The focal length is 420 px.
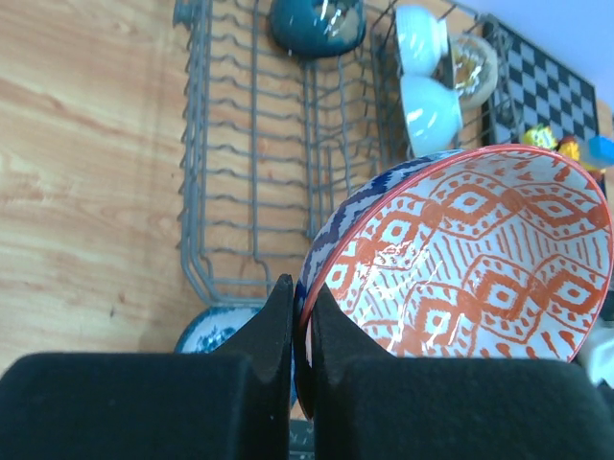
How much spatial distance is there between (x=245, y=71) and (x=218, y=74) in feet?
0.116

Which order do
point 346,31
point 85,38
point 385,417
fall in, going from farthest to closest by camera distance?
1. point 346,31
2. point 85,38
3. point 385,417

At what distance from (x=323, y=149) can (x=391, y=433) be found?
510 millimetres

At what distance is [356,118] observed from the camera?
1.853ft

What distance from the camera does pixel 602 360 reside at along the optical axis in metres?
0.579

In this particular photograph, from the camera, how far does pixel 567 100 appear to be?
80.7 centimetres

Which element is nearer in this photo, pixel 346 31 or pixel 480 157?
pixel 480 157

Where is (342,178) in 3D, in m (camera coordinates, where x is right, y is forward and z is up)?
(0.044, 0.528, 0.065)

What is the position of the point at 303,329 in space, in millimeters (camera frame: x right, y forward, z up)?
(-1, 111, -27)

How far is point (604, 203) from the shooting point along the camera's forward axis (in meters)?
0.142

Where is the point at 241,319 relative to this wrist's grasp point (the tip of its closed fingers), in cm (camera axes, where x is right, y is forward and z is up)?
(-5.7, 21.6, -5.9)

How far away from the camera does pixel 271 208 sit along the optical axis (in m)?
0.471

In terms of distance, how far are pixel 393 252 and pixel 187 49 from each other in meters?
0.410

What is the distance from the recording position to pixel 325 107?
0.541 m

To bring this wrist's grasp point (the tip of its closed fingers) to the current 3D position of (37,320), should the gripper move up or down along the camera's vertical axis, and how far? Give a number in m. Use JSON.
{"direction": "down", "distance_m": 0.056}

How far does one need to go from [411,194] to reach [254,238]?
0.310 metres

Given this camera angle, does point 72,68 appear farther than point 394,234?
Yes

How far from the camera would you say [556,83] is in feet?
2.637

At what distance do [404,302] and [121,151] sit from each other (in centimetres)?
34.4

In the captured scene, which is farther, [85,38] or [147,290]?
[85,38]

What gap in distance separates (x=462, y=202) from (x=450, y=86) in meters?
0.466

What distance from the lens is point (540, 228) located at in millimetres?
162

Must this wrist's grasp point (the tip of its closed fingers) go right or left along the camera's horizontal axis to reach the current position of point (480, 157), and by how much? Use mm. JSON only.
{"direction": "right", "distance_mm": 56}

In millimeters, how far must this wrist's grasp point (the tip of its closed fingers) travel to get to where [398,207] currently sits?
47

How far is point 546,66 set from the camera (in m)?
0.802

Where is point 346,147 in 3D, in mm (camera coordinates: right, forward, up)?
(51, 537, 107)

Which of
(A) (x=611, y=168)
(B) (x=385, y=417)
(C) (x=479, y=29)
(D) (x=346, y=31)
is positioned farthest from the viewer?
(A) (x=611, y=168)
